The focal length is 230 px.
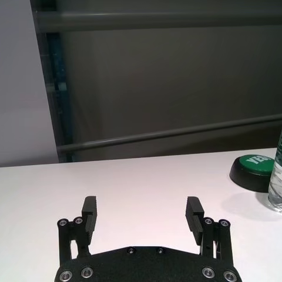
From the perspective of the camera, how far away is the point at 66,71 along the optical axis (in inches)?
30.85

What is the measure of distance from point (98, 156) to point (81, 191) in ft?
1.790

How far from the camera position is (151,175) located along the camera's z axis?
0.439 meters

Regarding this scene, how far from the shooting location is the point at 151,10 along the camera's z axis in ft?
2.568

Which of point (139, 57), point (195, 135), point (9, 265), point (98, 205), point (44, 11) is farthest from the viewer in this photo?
point (195, 135)

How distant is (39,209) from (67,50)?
59.0cm

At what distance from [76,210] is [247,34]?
932 millimetres

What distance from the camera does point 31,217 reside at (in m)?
0.332

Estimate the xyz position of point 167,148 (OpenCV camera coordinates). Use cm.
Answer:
(11.2, 3.2, 100.5)

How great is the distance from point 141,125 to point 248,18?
1.678 ft

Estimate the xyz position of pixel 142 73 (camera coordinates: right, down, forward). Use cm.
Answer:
(0.5, -25.1, 85.9)

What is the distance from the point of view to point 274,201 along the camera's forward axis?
1.105 ft

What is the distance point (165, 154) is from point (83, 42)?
556 mm

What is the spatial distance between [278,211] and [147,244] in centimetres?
19.6

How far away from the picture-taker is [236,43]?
91.9cm

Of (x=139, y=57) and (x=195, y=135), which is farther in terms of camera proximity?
(x=195, y=135)

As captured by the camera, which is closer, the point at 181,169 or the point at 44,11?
the point at 181,169

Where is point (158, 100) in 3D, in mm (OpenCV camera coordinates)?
(68, -159, 915)

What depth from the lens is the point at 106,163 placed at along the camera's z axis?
494 millimetres

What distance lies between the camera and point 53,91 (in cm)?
78.6

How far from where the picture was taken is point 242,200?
0.361m

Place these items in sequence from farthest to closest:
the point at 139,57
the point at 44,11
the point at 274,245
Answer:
the point at 139,57, the point at 44,11, the point at 274,245

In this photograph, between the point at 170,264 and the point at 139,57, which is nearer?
the point at 170,264
